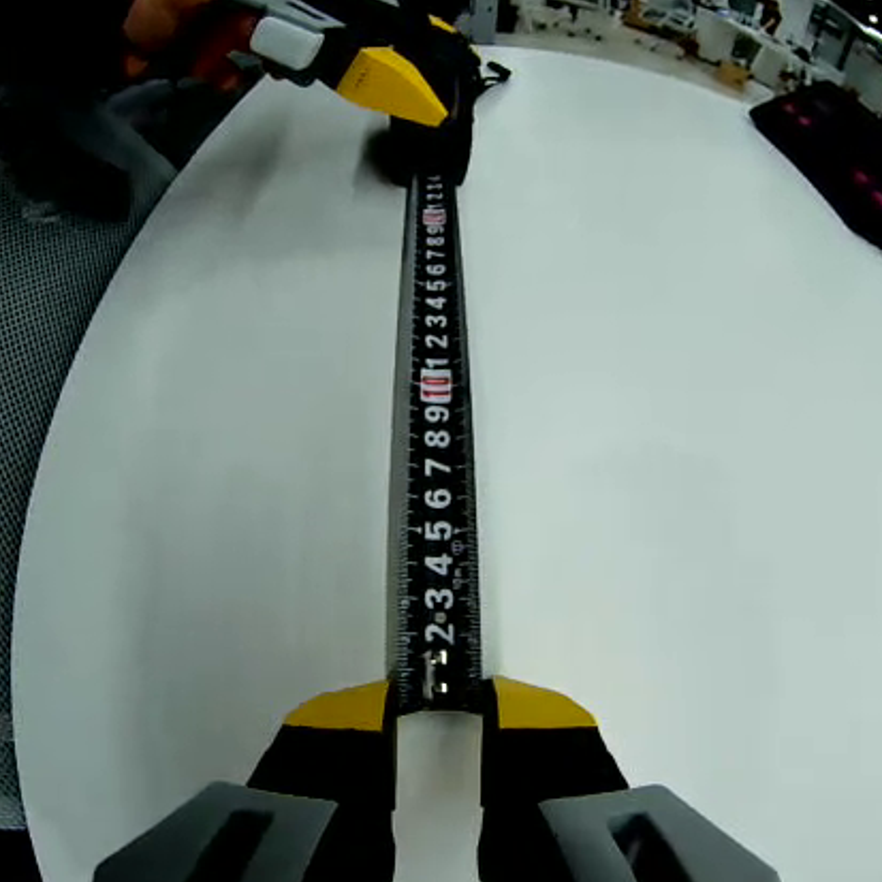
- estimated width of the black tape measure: 23 millimeters.
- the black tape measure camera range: 110 millimeters.
